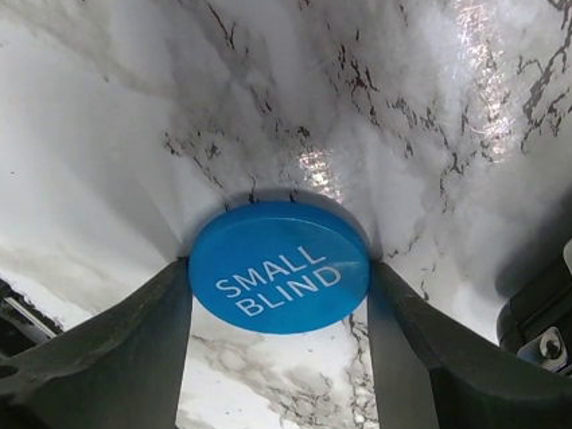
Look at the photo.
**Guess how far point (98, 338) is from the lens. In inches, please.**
3.6 inches, roughly.

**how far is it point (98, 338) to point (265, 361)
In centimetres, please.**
That's roughly 9.9 centimetres.

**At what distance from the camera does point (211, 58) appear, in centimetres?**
10.6 centimetres, roughly.

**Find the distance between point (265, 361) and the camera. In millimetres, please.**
Point (265, 361) sits about 183 millimetres away.

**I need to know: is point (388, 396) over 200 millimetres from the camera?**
No.

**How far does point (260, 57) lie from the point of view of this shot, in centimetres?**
The depth is 10.6 centimetres.

